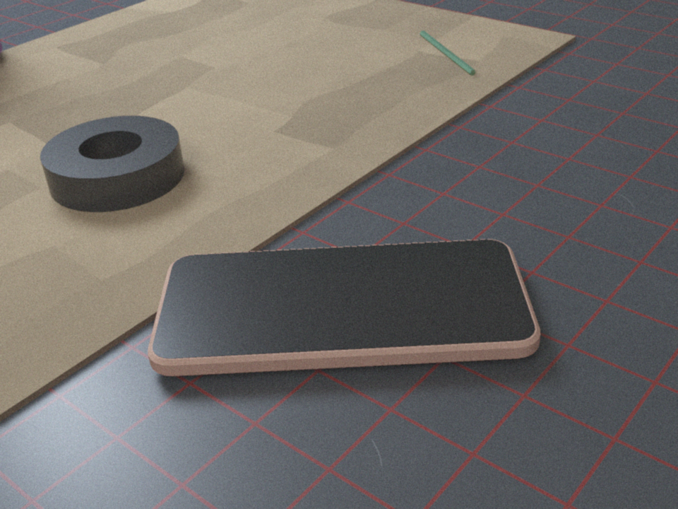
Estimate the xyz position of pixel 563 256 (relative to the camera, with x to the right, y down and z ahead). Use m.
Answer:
(0.098, 0.001, 0.358)

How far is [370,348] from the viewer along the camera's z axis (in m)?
0.297

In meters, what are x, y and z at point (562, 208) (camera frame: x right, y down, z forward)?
(0.106, -0.022, 0.390)

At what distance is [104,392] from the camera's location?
0.987ft

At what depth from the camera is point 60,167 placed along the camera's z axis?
1.317ft

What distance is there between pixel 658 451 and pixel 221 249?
0.199 metres

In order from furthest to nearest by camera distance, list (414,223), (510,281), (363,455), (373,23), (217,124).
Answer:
(373,23) > (217,124) > (414,223) > (510,281) > (363,455)

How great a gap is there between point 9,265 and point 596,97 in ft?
1.115

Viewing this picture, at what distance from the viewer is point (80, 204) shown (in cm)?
40.1

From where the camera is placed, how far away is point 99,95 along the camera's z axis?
0.521 m

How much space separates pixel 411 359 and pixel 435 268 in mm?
52

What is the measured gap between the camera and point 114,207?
1.314ft

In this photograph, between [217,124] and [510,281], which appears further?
[217,124]

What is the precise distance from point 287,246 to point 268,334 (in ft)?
0.248

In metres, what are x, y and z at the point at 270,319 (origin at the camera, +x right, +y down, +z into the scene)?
(-0.026, 0.025, 0.313)

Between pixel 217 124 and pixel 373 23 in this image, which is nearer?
pixel 217 124

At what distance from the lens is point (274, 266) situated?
0.342m

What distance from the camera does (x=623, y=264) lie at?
1.151 feet

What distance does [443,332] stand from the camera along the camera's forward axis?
0.993ft

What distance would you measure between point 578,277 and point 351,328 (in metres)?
0.104

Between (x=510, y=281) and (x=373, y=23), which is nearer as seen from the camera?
(x=510, y=281)

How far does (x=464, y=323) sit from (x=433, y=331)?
12 mm

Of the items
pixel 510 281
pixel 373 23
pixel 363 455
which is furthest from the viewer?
pixel 373 23
